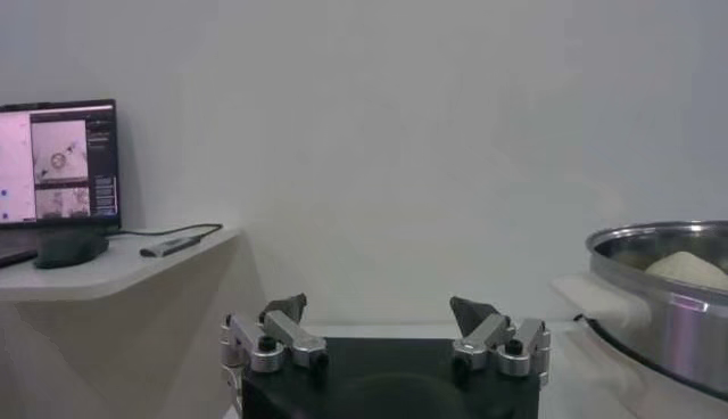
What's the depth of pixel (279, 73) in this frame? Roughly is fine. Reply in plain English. Somewhere near 688 millimetres.
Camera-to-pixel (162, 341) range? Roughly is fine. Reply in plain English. Maybe 769 millimetres.
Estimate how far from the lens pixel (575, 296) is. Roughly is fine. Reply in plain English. Looks like 313 millimetres.
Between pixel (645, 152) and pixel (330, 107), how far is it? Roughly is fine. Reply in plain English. About 550 millimetres apart.
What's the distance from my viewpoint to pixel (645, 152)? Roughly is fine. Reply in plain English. 633 millimetres, roughly.
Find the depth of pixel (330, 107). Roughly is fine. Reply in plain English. About 683 millimetres.
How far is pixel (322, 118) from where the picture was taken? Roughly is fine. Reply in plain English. I'd estimate 687 millimetres.
